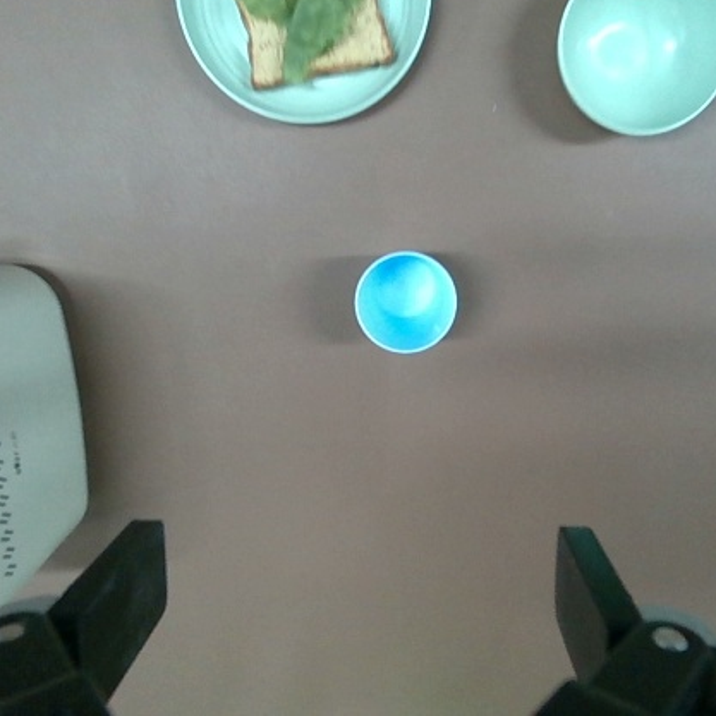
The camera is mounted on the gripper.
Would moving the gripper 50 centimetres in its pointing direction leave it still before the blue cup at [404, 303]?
No

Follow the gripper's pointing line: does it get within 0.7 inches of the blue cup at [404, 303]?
No

